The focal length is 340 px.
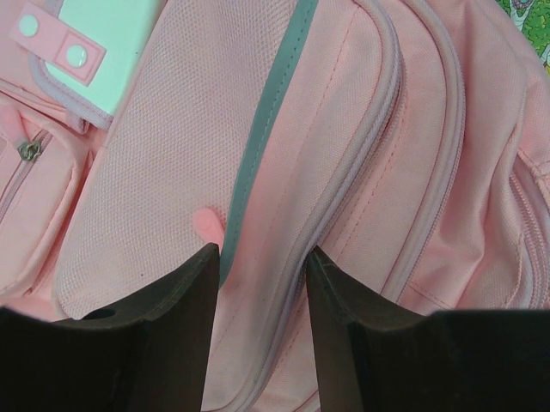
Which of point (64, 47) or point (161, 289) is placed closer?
point (161, 289)

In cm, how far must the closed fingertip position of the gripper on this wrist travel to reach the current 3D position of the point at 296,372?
5.7

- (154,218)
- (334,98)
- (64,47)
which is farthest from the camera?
(64,47)

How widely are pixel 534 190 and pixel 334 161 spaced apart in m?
0.087

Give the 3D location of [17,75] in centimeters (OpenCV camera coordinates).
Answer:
(-16.2, -8.4, 20.8)

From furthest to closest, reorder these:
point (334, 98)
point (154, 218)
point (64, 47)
point (64, 47), point (154, 218), point (334, 98)

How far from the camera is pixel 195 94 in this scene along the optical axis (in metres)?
0.145

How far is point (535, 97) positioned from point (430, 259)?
8.0 cm

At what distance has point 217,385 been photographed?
0.152 metres

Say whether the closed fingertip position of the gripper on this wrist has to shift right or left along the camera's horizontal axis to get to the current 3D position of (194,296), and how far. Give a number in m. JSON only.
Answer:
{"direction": "left", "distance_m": 0.019}

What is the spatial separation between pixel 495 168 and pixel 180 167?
0.135 metres

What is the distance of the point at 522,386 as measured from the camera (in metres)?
0.029

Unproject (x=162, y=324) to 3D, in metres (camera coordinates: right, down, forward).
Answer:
(-0.026, 0.026, 0.077)

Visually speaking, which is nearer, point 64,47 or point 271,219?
point 271,219

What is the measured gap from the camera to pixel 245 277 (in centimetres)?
14.5

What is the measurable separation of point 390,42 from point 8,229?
0.233 m

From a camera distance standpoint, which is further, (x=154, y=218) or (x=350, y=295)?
(x=154, y=218)

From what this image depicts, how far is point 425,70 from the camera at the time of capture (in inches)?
5.30

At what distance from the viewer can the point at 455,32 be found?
0.467 feet

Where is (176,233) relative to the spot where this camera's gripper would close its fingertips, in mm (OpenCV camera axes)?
(-41, -8, 7)

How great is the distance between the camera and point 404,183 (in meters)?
0.137

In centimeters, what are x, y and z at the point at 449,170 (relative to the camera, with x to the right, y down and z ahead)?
(7.0, -1.6, 13.5)

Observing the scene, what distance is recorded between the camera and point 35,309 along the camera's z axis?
0.676 feet

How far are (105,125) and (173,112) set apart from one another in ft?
0.231

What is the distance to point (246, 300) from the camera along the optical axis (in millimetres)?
145

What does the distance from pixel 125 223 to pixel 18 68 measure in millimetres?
138

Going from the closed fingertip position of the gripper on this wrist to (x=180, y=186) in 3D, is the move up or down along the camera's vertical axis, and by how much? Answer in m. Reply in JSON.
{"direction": "up", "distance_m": 0.029}
